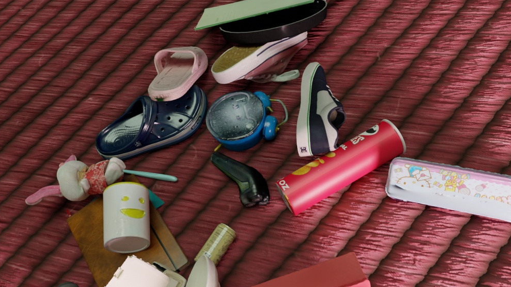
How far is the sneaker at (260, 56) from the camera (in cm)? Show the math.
Opposite edges: (213, 63), (306, 44)
Real size across the view ≈ 19.3 cm
Apparent size = sqrt((306 - 213)^2 + (63 - 44)^2) = 95 px
Focal length ≈ 470 px
Depth = focal length * real size / apparent size = 470 * 19.3 / 95 = 95.5 cm
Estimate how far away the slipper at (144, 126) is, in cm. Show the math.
Opposite edges: (95, 140), (207, 105)
Real size across the view ≈ 23.9 cm
Apparent size = sqrt((207 - 95)^2 + (140 - 105)^2) = 117 px
Depth = focal length * real size / apparent size = 470 * 23.9 / 117 = 96.0 cm
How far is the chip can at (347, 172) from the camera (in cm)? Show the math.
Opposite edges: (283, 200), (400, 132)
Real size across the view ≈ 23.5 cm
Apparent size = sqrt((400 - 283)^2 + (200 - 132)^2) = 135 px
Depth = focal length * real size / apparent size = 470 * 23.5 / 135 = 81.8 cm
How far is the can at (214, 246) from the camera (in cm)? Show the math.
Opposite edges: (223, 223), (197, 261)
Real size across the view ≈ 8.0 cm
Apparent size = sqrt((223 - 197)^2 + (261 - 223)^2) = 46 px
Depth = focal length * real size / apparent size = 470 * 8.0 / 46 = 81.7 cm
